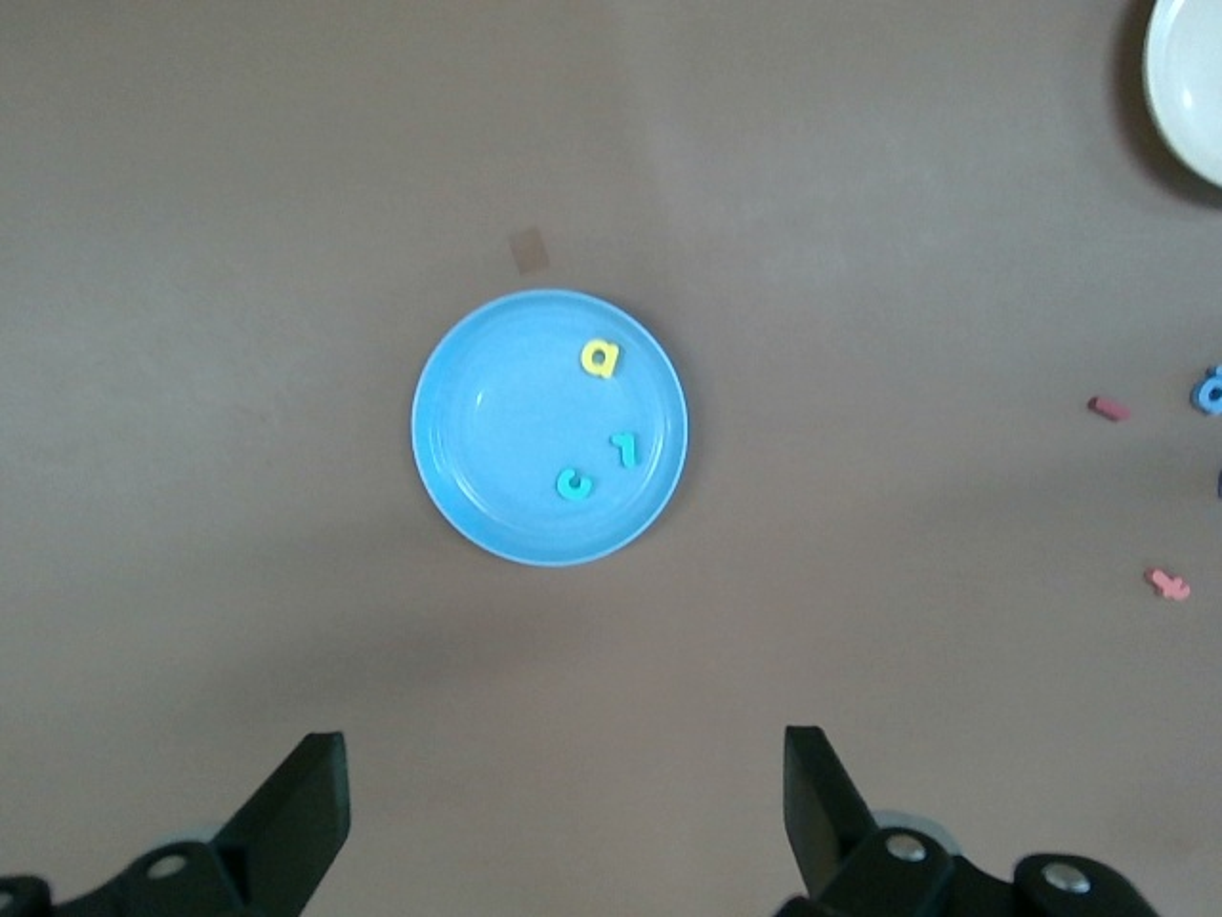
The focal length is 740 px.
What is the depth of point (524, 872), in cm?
60.6
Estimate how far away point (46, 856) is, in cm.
60.0
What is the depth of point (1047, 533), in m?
0.567
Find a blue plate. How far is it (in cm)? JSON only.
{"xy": [548, 409], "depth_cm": 54.6}
